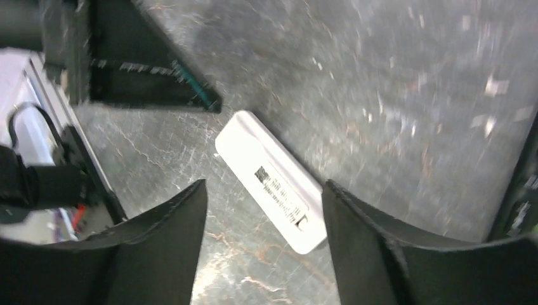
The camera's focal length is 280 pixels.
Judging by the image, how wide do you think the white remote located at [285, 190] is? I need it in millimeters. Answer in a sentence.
Width-wise, the white remote located at [285, 190] comes in at 48 mm.
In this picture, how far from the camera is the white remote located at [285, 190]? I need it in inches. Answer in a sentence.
From where the picture was taken, the white remote located at [285, 190] is about 8.5 in away.
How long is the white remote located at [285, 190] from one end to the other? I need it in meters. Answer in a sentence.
Judging from the image, the white remote located at [285, 190] is about 0.128 m long.
